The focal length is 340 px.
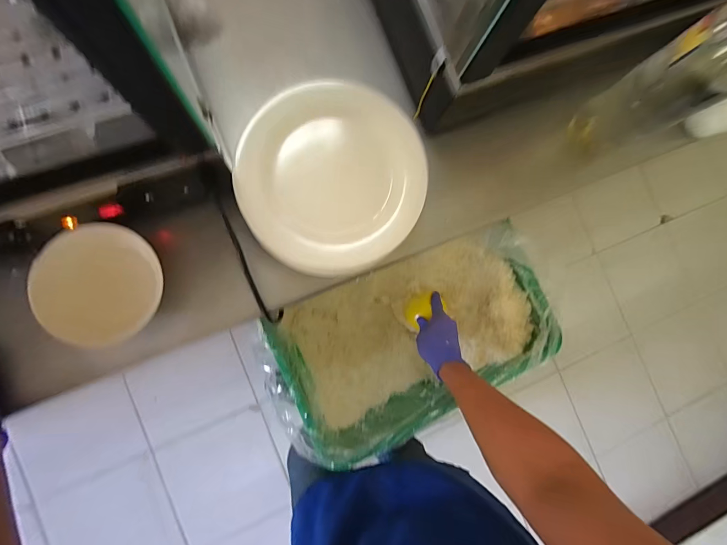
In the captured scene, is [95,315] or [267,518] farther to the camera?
[267,518]

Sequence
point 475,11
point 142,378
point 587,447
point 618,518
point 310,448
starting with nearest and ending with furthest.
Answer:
point 618,518
point 475,11
point 310,448
point 142,378
point 587,447

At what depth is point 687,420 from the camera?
142.0cm

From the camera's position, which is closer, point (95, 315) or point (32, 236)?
point (32, 236)

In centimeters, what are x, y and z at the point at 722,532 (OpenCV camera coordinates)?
(140.6, 101.8, 133.0)

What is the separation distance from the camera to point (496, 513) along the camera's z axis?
47.0 cm

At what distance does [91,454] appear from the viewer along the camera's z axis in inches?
42.58

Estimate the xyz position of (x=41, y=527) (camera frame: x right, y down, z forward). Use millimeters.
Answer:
(-978, 772, 1029)

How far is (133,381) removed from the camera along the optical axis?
1141 millimetres

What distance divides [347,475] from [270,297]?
0.409 metres

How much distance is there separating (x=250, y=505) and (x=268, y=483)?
3.64 inches

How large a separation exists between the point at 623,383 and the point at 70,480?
81.51 inches

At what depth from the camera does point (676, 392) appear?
1424 mm

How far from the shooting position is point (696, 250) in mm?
1428

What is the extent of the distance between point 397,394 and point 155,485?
1.031 metres

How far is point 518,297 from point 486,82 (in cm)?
40.7

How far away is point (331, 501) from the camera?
0.597 m

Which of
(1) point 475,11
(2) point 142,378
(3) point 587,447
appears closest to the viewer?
(1) point 475,11

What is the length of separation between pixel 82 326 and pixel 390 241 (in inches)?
17.07

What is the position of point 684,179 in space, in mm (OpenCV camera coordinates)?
(1337, -386, 1412)

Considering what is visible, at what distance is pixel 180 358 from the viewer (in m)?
1.251

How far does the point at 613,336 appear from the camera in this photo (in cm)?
145.7

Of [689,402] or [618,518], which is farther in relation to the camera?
[689,402]
